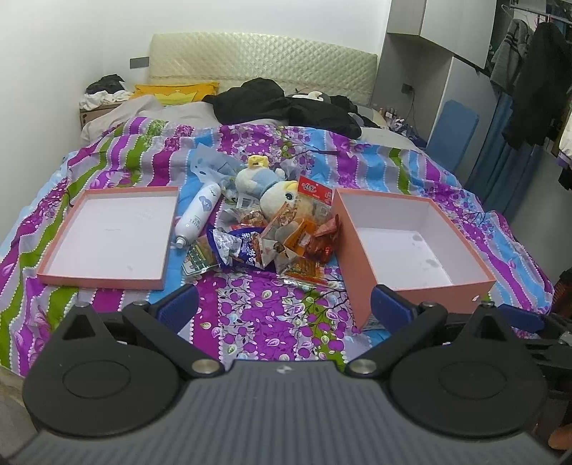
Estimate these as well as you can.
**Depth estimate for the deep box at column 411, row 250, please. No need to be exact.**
About 69 centimetres

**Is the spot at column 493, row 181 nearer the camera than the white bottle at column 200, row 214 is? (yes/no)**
No

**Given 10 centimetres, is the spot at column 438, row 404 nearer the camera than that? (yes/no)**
Yes

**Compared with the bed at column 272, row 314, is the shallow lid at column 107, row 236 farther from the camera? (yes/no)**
Yes

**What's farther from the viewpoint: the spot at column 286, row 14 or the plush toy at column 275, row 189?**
The spot at column 286, row 14

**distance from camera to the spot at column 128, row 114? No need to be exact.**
About 102 centimetres

